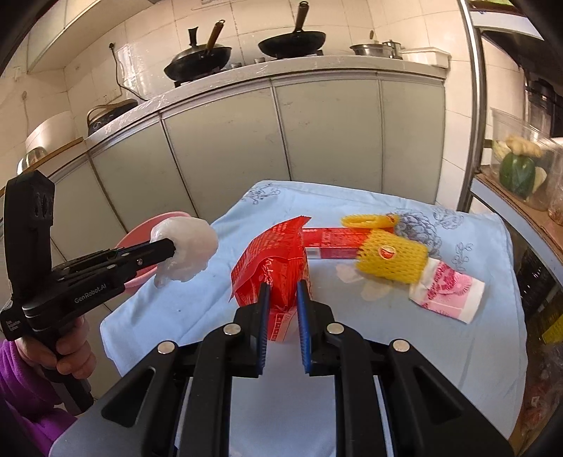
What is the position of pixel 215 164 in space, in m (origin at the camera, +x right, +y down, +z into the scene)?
(-0.235, -0.239, 0.720)

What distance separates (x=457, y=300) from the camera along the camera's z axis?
0.547ft

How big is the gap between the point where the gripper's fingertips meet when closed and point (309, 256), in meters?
0.159

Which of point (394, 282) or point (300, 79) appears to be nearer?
point (394, 282)

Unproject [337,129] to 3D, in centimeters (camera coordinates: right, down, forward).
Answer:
(19.9, -36.8, 69.9)

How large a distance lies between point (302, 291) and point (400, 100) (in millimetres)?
883

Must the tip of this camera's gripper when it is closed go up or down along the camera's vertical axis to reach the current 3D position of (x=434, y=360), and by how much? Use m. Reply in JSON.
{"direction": "down", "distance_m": 0.088}

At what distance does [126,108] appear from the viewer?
2.225ft

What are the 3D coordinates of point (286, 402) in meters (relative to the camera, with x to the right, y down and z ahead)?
(0.004, 0.153, 0.150)

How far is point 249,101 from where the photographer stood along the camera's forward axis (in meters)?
0.607

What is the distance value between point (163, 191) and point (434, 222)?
84.9 centimetres

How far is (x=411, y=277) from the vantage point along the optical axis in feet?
0.637

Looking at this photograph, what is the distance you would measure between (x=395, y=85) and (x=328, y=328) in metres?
0.894

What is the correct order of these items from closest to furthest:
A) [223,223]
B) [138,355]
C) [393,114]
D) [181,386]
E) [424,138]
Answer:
[181,386]
[138,355]
[223,223]
[393,114]
[424,138]

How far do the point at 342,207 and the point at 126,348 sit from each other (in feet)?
1.292

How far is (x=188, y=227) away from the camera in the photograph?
7.07 inches

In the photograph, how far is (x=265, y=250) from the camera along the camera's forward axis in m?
0.141

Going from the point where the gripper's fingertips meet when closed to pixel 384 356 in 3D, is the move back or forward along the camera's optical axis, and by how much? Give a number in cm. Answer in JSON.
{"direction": "back", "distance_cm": 6.5}

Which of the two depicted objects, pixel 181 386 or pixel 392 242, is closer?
pixel 181 386

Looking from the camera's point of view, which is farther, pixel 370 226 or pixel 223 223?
pixel 223 223

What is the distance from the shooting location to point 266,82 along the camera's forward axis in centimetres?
57.6

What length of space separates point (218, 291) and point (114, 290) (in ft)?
0.563

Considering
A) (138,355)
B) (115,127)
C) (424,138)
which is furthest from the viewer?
(424,138)

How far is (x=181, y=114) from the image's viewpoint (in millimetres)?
591

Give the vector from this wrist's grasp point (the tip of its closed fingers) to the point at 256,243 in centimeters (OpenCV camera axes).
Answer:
(-2.0, -2.8, 2.7)

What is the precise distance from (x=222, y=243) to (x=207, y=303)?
0.383 feet

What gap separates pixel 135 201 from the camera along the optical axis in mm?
739
